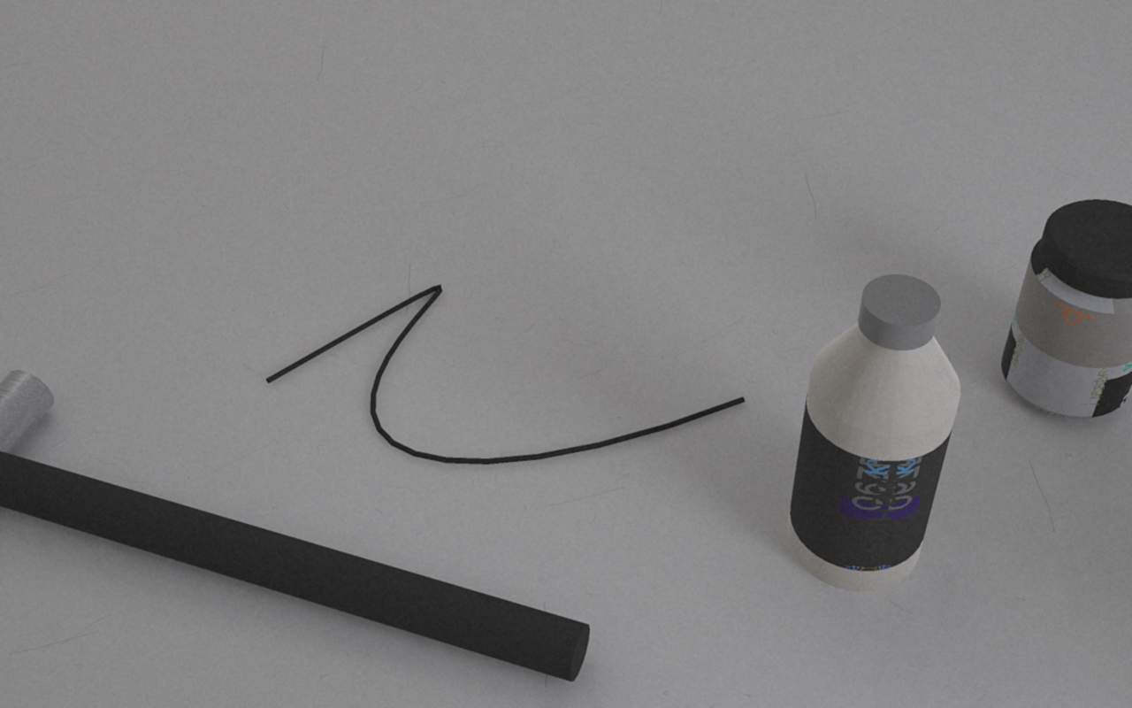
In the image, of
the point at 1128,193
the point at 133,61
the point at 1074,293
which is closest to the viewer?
the point at 1074,293

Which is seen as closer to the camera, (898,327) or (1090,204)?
(898,327)

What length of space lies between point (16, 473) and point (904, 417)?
403 mm

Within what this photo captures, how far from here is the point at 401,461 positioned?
0.669m

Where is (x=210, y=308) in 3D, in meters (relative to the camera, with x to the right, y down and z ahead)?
(-0.196, -0.025, 0.753)

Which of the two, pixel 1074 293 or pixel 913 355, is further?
pixel 1074 293

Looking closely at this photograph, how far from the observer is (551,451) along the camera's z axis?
66.8 centimetres

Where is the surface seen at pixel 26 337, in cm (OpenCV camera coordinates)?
(-29.3, -0.9, 73.9)

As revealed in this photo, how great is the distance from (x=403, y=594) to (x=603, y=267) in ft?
0.848

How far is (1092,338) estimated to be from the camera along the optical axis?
636mm

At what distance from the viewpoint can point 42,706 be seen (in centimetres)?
57.4

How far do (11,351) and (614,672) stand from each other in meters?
0.377

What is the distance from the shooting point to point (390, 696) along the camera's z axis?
1.885ft

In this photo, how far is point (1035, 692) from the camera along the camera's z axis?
1.869ft

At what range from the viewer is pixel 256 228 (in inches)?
31.60

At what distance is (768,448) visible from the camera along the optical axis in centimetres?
67.0

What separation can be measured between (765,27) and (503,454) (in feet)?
1.410

